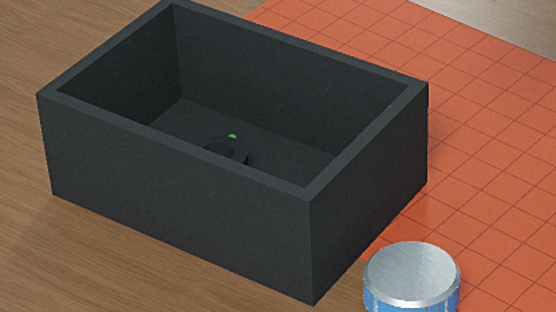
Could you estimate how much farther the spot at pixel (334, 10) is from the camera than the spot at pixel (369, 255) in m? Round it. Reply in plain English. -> It's 0.3 m deeper.
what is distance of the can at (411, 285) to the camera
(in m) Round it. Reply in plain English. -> Approximately 1.3 m.
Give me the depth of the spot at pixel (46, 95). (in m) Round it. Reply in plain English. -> Its depth is about 1.4 m.
